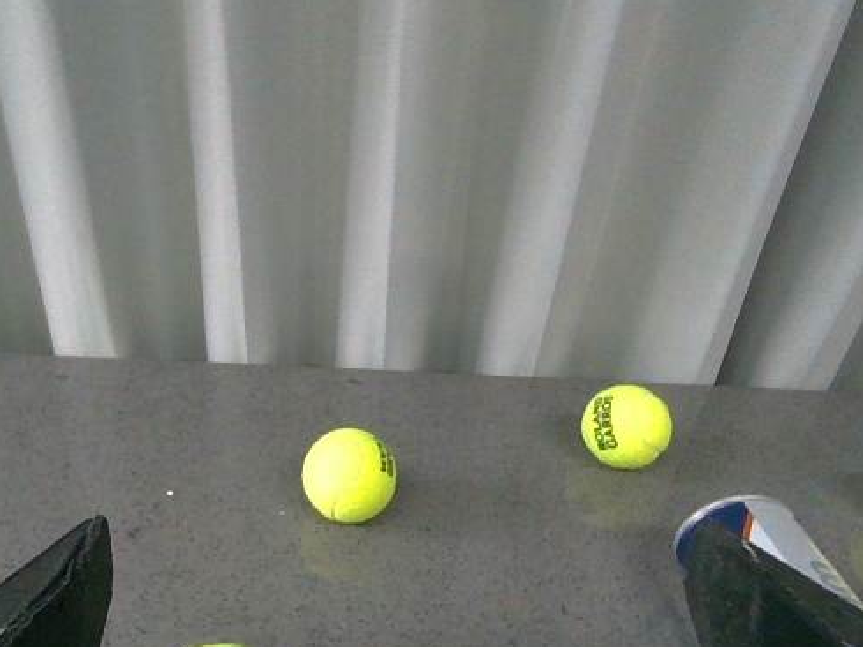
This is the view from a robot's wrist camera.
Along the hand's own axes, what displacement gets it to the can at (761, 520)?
It's 0.239 m right, 0.190 m down and 0.232 m forward in the gripper's frame.
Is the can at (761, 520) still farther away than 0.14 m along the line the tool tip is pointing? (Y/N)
Y
